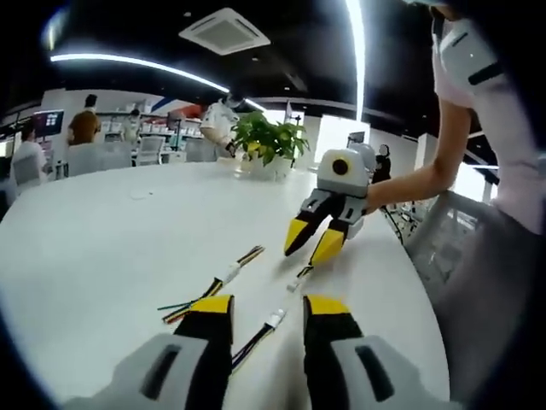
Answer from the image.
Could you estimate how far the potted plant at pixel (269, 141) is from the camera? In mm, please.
I'd say 761 millimeters.
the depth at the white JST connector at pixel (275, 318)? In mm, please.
It's about 131 millimeters away.
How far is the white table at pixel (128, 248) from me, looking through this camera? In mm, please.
The depth is 169 millimeters.
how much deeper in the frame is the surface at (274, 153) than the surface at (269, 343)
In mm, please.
by 667 millimeters
